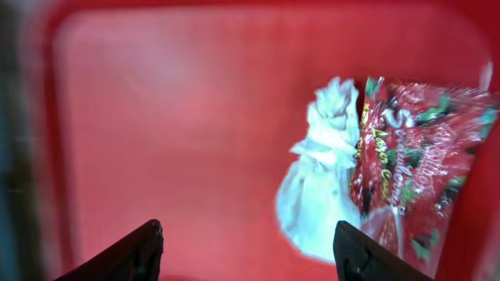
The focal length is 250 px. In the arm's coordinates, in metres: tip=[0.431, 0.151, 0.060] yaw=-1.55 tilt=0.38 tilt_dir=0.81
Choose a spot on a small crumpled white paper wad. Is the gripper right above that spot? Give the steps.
Small crumpled white paper wad: at (320, 187)
Spot straight below the gripper: (276, 180)
Gap right in the image ≈ 0.026 m
Gap up in the image ≈ 0.009 m, ignoring height (the point only appears below the landing spot because of the viewpoint)
Image right, in the arm's axes = (cos(yaw), sin(yaw)) = (cos(-1.55), sin(-1.55)) = (0.021, -1.000)
Image up, in the arm's axes = (-sin(yaw), cos(yaw)) = (1.000, 0.021)
Move = gap right * image right + gap up * image up = 0.026 * (0.021, -1.000) + 0.009 * (1.000, 0.021) = (0.010, -0.026) m
Target = tip + move = (0.431, 0.151) + (0.010, -0.026) = (0.441, 0.125) m
Distance to move = sqrt(0.010^2 + (-0.026)^2) = 0.028 m
Lined up (within 0.02 m)? 0.028 >= 0.02, so no
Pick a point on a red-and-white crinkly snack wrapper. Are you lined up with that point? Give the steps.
Red-and-white crinkly snack wrapper: at (406, 148)
Spot straight below the gripper: (276, 180)
Gap right in the image ≈ 0.065 m
Gap up in the image ≈ 0.026 m
Image right, in the arm's axes = (cos(yaw), sin(yaw)) = (cos(-1.55), sin(-1.55)) = (0.021, -1.000)
Image up, in the arm's axes = (-sin(yaw), cos(yaw)) = (1.000, 0.021)
Move = gap right * image right + gap up * image up = 0.065 * (0.021, -1.000) + 0.026 * (1.000, 0.021) = (0.027, -0.064) m
Target = tip + move = (0.431, 0.151) + (0.027, -0.064) = (0.458, 0.087) m
Distance to move = sqrt(0.027^2 + (-0.064)^2) = 0.069 m
Lined up (within 0.02 m)? 0.069 >= 0.02, so no
